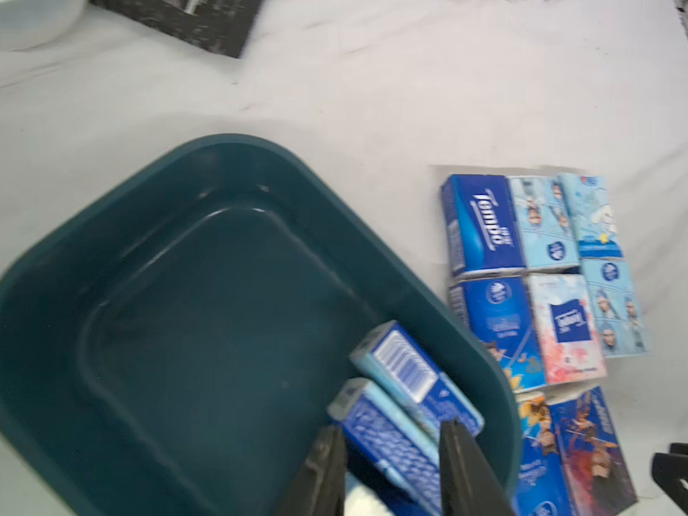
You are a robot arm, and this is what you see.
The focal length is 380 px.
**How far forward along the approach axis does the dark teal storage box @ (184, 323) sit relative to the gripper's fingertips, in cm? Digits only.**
11.4

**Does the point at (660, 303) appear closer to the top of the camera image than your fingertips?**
yes

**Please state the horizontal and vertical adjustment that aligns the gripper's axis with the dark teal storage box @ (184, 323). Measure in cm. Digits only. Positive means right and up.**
-11.7, -6.4

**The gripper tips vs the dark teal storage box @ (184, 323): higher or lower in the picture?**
lower

